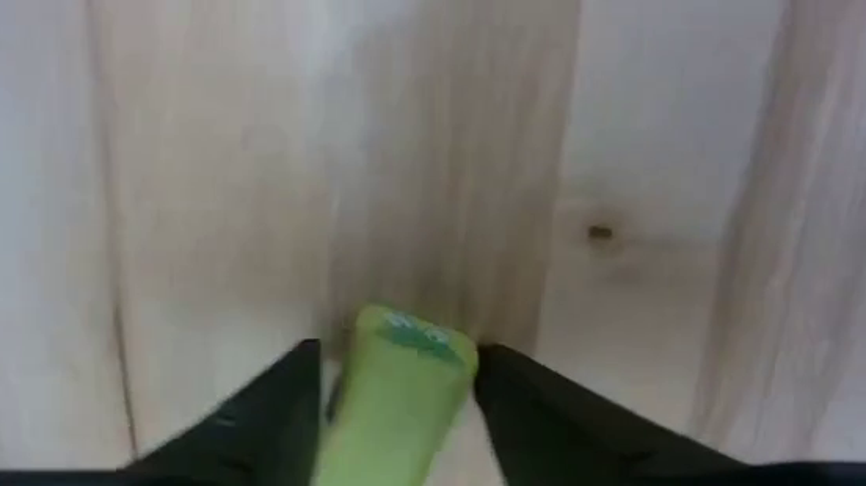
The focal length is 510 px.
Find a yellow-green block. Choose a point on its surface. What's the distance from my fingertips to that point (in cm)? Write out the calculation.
Where the fingertips would meet: pixel (414, 365), depth: about 10.9 cm
Yellow-green block: pixel (396, 391), depth: about 8.5 cm
Forward = object depth - fingertip depth = 8.5 - 10.9 = -2.4 cm
Right of the fingertips: about -0.5 cm
Down from the fingertips: about 0.0 cm
Straight-line distance = sqrt(forward^2 + right^2 + down^2) = sqrt((-2.4)^2 + (-0.5)^2 + 0.0^2) = 2.5 cm
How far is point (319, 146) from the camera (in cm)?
7.4
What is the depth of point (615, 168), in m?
0.070
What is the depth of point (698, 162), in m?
0.069
